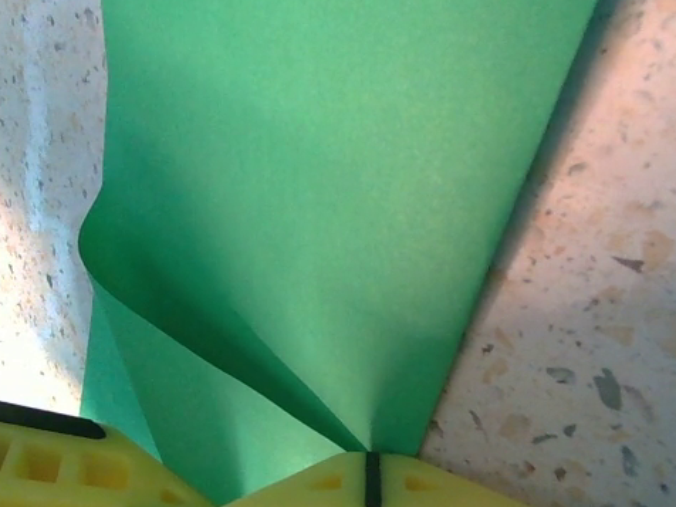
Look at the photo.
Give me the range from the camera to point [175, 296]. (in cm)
I'd say 12.1 centimetres.
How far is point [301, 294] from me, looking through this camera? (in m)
0.094 metres or so.
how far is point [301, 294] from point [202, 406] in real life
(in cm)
Approximately 4.5 centimetres.
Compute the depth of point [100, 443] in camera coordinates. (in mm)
122 millimetres, roughly.
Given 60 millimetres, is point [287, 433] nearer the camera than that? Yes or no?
No
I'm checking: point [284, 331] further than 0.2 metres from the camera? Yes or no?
No
